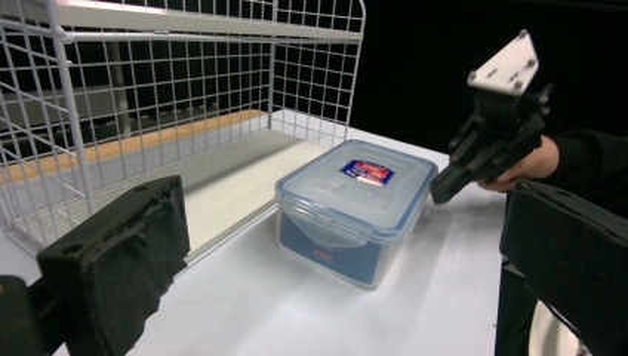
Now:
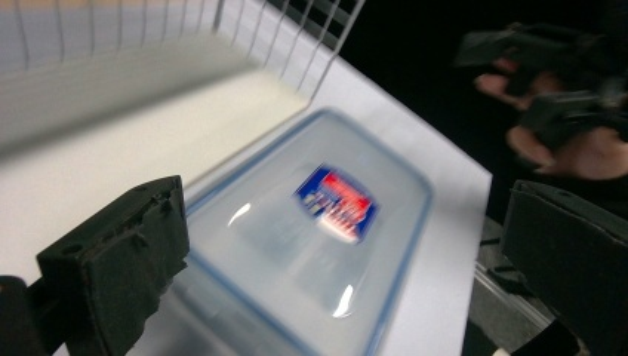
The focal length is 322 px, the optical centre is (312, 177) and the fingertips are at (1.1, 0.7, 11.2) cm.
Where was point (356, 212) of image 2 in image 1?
[379, 175]
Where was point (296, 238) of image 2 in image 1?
[345, 185]
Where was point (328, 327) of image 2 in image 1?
[374, 214]
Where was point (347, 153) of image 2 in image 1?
[367, 154]
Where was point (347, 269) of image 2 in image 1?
[379, 194]
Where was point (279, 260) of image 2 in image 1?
[338, 192]
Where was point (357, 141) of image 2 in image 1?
[374, 150]
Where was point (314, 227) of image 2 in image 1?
[355, 181]
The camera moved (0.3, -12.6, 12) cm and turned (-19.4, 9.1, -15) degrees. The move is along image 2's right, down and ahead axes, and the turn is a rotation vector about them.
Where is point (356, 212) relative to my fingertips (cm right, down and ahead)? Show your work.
Same point in image 1: (379, 175)
Lens distortion: small
Without the rotation = (379, 175) rotated by (19.4, -9.1, 15) degrees = (342, 75)
Disparity in y = 75 − 212 = -137 px
Pixels from centre = 75 − 177 = -102 px
Depth = (focal length × move down − pixels from centre × move ahead) ÷ disparity = (322 × (-12.6) − (-102) × 12) ÷ (-137) = (-4057.2 − (-1224)) ÷ (-137) = -2833.2 ÷ (-137) = 20.7 cm
Right of the camera = (x − centre x) × depth ÷ focal length = (356 − 312) × 20.7 ÷ 322 = 2.8 cm
Down from the camera = (y − centre y) × depth ÷ focal length = (212 − 177) × 20.7 ÷ 322 = 2.2 cm
From the fingertips = (right, down, depth) − fingertips = (2.8, 2.2, 20.7) − (1.1, 0.7, 11.2) = (1.7, 1.5, 9.5) cm
If I closed now, would that point be between the fingertips? no
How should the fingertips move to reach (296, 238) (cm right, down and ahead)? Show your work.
Same point in image 1: (345, 185)
Lens distortion: small
Without the rotation = (345, 185) rotated by (19.4, -9.1, 15) degrees = (306, 76)
Disparity in y = 76 − 238 = -162 px
Pixels from centre = 76 − 177 = -101 px
Depth = (focal length × move down − pixels from centre × move ahead) ÷ disparity = (322 × (-12.6) − (-101) × 12) ÷ (-162) = (-4057.2 − (-1212)) ÷ (-162) = -2845.2 ÷ (-162) = 17.6 cm
Right of the camera = (x − centre x) × depth ÷ focal length = (296 − 312) × 17.6 ÷ 322 = -0.9 cm
Down from the camera = (y − centre y) × depth ÷ focal length = (238 − 177) × 17.6 ÷ 322 = 3.3 cm
From the fingertips = (right, down, depth) − fingertips = (-0.9, 3.3, 17.6) − (1.1, 0.7, 11.2) = (-2.0, 2.6, 6.4) cm
If I closed now, would that point be between the fingertips? no
